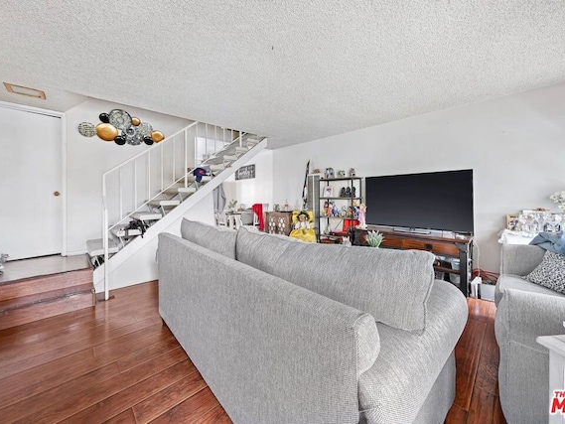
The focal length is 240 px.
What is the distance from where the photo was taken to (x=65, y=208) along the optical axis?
10.8 ft

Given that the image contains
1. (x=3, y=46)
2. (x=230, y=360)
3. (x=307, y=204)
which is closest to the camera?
(x=230, y=360)

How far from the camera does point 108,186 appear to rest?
3.62 m

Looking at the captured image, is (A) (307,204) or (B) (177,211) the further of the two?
(A) (307,204)

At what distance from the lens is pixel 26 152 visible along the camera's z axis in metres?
3.05

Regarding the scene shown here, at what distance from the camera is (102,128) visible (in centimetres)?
343

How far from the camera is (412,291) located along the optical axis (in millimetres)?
735

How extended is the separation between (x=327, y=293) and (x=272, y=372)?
327 mm

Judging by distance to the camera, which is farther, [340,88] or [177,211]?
[177,211]

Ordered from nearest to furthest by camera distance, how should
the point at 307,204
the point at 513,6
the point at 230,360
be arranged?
the point at 230,360, the point at 513,6, the point at 307,204

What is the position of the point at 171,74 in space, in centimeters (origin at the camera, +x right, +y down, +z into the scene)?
(-100, -124, 215)

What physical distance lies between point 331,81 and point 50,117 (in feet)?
12.3

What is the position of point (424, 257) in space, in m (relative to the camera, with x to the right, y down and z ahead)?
(0.44, 0.14, 0.75)

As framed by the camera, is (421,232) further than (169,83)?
Yes

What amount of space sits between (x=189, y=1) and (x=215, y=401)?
2.23 meters

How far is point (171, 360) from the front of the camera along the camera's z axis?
1577 millimetres

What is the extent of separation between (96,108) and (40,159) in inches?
40.9

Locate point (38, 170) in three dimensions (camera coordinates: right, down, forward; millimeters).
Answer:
(-3225, -552, 3126)

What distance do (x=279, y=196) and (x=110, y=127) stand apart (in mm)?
3291

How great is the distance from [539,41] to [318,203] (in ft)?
10.9

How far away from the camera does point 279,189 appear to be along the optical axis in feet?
18.1

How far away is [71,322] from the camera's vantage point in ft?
6.80

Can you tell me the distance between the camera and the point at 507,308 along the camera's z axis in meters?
1.07
